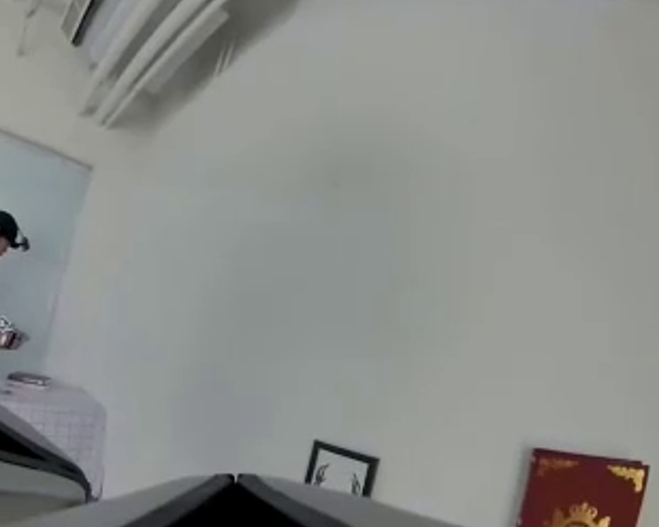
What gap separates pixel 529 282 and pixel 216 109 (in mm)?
1521

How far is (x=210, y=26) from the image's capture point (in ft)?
4.929

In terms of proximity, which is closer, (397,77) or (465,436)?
(465,436)

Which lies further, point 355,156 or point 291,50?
point 291,50

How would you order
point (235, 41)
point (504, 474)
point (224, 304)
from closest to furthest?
1. point (504, 474)
2. point (224, 304)
3. point (235, 41)

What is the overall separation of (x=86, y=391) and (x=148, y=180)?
1.373m

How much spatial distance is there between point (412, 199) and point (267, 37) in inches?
49.85

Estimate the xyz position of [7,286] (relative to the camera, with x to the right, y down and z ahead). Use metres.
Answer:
(-2.031, 0.062, 1.409)

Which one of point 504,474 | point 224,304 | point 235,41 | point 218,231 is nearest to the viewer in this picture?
point 504,474

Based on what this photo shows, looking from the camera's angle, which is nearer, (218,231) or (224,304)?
(224,304)

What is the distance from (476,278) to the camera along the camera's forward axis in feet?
2.011

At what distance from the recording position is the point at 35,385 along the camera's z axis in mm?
1234

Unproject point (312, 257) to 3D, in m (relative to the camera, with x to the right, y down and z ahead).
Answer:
(-0.043, -0.017, 0.854)

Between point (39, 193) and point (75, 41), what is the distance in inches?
41.16

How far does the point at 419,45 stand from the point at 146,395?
61.11 inches

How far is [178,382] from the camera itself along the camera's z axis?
1.000m

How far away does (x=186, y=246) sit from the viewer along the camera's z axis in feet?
4.082

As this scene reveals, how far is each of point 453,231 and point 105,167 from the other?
2.410 meters

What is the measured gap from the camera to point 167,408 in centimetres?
98.9

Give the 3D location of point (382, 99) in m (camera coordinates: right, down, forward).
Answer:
(0.159, -0.451, 0.890)

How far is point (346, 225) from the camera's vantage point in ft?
2.704

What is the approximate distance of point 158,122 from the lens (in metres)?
2.028

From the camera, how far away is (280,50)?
4.332 feet
